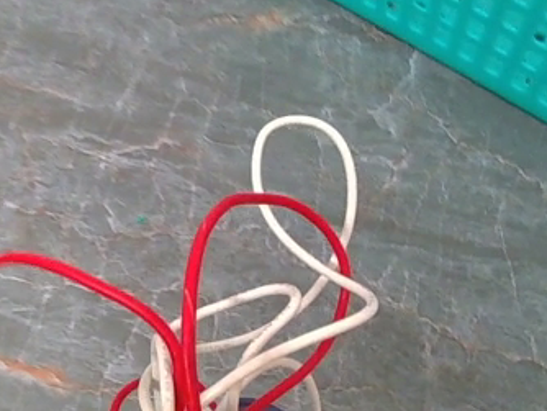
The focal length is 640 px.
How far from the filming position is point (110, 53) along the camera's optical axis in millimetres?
261

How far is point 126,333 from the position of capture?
0.204 m

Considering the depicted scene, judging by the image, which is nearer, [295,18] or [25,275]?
[25,275]

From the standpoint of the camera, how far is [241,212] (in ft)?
0.748

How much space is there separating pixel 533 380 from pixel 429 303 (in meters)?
0.038

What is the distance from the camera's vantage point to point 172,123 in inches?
9.65

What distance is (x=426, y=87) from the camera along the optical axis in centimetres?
25.9

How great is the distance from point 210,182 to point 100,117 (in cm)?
5.3

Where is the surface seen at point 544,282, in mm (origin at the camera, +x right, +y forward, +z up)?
(88, 221, -26)

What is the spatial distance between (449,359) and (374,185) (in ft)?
0.215

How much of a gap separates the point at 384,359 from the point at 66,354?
0.333 ft

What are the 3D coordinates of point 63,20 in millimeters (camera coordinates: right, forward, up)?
(-90, 269, 79)

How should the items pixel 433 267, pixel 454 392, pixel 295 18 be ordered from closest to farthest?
pixel 454 392 < pixel 433 267 < pixel 295 18

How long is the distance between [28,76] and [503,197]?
18.7 centimetres

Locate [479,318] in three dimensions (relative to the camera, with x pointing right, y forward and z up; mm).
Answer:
(65, 213, -37)

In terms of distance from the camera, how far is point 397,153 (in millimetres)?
243

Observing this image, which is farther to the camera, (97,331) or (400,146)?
(400,146)

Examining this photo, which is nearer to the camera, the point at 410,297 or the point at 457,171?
the point at 410,297

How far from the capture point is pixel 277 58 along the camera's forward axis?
0.263m

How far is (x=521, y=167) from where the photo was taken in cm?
24.3

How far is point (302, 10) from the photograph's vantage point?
10.87 inches

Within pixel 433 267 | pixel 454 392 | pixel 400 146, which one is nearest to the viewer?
pixel 454 392

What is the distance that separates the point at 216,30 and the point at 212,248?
10.0 cm
